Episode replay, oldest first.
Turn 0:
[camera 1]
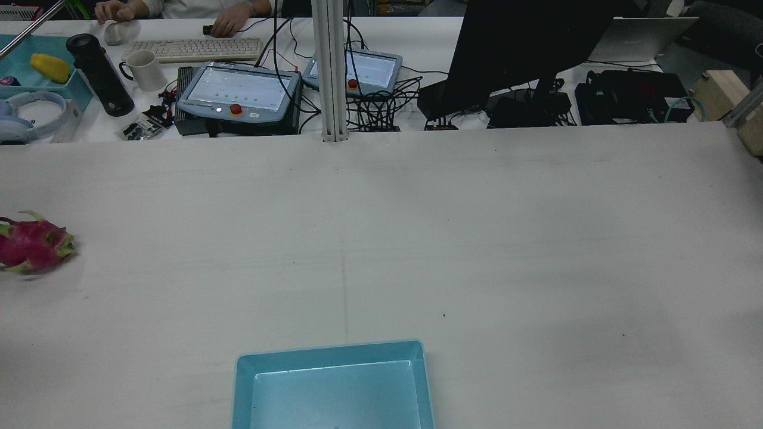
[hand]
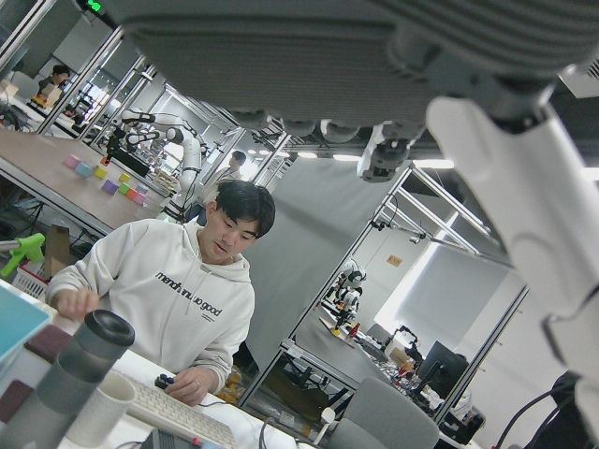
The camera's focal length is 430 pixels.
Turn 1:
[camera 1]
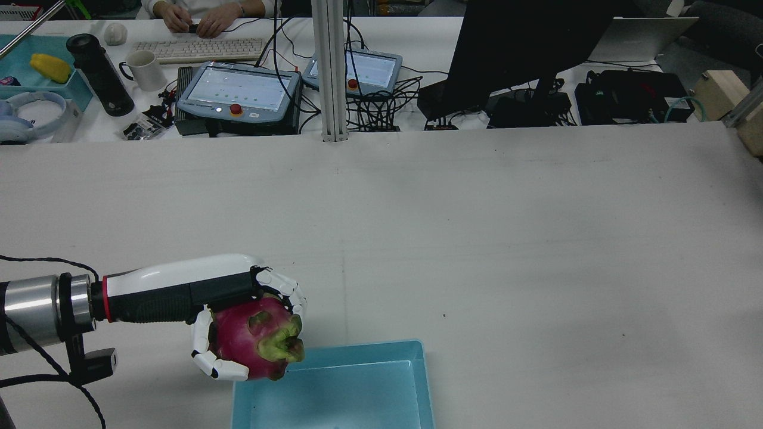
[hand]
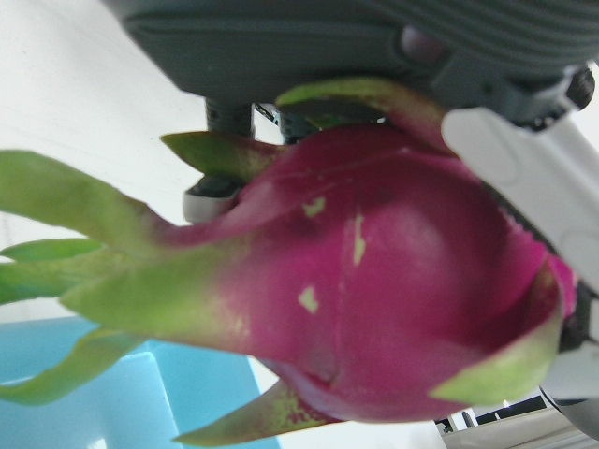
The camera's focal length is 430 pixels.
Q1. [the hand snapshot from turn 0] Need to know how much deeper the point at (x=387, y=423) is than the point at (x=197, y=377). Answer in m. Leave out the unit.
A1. 1.11

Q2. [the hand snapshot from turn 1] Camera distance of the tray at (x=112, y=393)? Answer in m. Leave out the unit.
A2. 0.39

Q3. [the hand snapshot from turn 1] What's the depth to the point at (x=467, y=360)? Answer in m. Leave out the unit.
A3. 0.09

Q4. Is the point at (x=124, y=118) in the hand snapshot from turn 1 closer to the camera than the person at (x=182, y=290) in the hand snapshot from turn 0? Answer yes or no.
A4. Yes.

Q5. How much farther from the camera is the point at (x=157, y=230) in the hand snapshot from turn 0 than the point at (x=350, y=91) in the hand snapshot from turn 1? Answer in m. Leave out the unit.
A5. 1.24

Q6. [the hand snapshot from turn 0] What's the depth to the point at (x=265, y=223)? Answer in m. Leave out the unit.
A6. 1.28

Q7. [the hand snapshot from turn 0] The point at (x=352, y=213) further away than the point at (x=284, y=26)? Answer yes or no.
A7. Yes.

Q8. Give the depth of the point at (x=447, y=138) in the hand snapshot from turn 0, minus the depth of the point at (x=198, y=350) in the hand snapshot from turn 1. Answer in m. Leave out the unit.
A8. -0.35

